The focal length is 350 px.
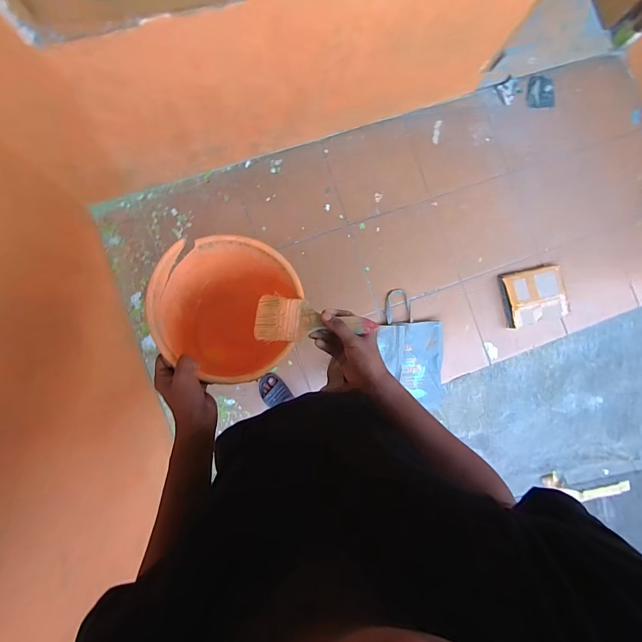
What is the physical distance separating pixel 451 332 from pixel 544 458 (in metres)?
0.93

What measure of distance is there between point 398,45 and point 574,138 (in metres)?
1.08

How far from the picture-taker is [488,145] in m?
1.67

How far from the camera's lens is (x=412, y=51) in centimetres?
127.7

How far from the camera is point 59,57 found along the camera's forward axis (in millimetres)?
862

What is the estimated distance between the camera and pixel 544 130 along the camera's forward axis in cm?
170.0

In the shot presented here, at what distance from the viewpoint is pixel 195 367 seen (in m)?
0.51

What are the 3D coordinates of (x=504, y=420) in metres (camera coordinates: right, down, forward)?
(0.890, 0.486, 1.728)

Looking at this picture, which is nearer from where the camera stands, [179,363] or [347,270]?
[179,363]

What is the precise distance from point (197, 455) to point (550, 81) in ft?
7.38

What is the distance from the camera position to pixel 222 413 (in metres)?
1.43

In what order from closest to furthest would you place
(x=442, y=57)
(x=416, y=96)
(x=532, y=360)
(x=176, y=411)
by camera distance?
(x=176, y=411) < (x=442, y=57) < (x=416, y=96) < (x=532, y=360)

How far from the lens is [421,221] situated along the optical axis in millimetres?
1605

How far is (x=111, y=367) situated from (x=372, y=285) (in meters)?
1.06

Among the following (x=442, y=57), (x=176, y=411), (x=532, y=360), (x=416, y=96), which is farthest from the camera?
(x=532, y=360)

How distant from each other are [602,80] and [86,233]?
2291 millimetres

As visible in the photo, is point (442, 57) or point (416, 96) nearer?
point (442, 57)

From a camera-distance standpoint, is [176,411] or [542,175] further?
[542,175]

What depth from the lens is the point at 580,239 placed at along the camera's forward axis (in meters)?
1.68

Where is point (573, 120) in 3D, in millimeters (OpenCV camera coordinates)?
(1216, -971, 1726)

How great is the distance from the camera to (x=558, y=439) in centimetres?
183.6

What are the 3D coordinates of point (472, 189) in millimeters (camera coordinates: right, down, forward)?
(684, -598, 1611)

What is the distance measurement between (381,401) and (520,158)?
5.548 feet
